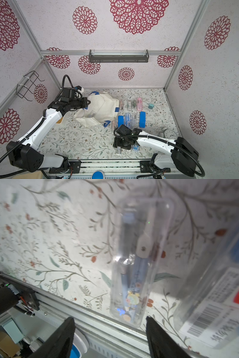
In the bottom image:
To center the label at <216, 303> on the tool axis, the gripper moves 0.086 m to the right and 0.027 m up.
